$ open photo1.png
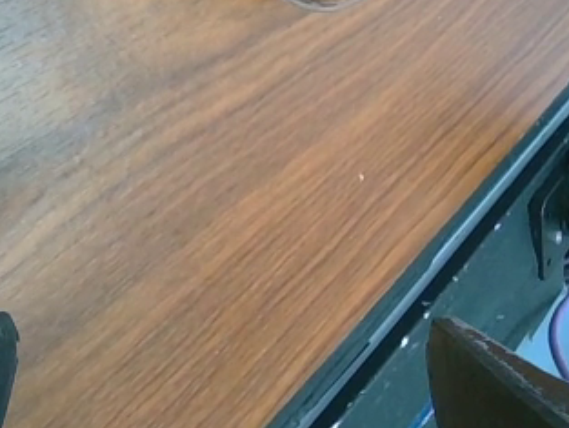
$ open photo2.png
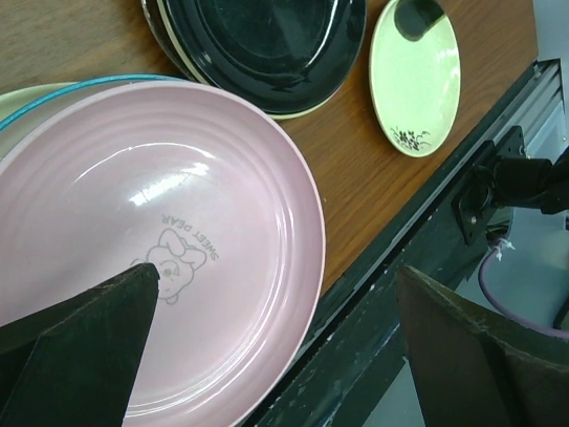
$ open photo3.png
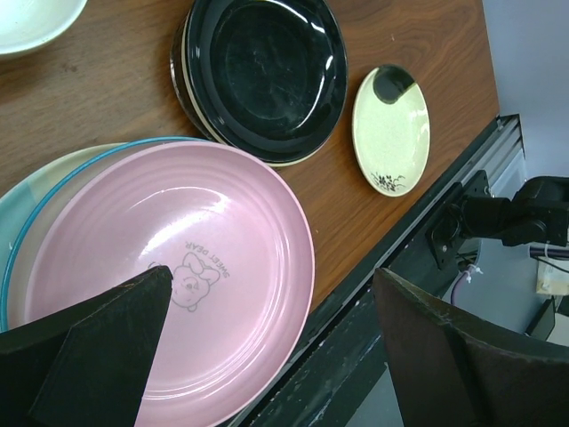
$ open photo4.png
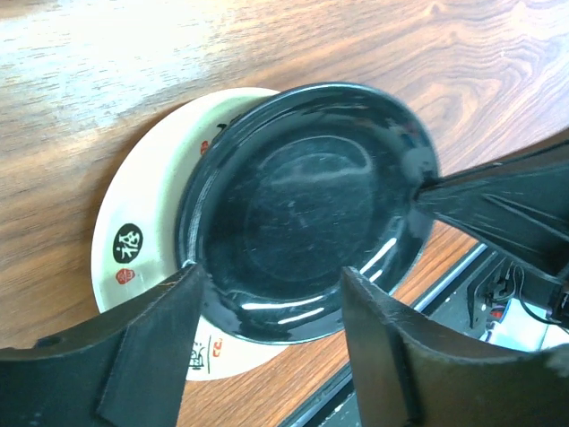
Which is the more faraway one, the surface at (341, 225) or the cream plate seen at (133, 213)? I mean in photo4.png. the surface at (341, 225)
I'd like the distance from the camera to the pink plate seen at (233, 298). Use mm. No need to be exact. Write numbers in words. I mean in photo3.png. two hundred seventy-three millimetres
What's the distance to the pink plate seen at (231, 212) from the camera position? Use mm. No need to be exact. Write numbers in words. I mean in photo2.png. two hundred fifty-four millimetres
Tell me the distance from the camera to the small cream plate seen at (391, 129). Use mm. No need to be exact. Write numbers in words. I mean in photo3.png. four hundred twenty-three millimetres
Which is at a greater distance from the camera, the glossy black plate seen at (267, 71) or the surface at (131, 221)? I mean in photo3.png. the glossy black plate seen at (267, 71)
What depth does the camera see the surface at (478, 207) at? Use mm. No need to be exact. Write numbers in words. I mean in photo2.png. four hundred ninety-one millimetres
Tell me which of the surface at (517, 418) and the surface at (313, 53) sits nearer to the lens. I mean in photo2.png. the surface at (517, 418)
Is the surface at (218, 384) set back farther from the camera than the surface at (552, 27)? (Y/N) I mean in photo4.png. N
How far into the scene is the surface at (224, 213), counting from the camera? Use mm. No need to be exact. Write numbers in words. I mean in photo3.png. two hundred sixty-five millimetres
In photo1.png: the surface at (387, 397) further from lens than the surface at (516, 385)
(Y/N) Y
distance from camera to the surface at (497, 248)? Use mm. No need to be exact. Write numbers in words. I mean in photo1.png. four hundred fifty-four millimetres
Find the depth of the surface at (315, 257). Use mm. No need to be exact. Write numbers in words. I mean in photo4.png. two hundred three millimetres
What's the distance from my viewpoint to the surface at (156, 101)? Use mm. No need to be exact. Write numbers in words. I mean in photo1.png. two hundred eighteen millimetres
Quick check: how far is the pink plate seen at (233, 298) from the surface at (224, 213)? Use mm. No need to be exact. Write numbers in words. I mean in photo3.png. sixty-seven millimetres
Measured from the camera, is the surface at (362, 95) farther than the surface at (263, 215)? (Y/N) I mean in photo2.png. Y
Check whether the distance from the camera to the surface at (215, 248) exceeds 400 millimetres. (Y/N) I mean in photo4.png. N
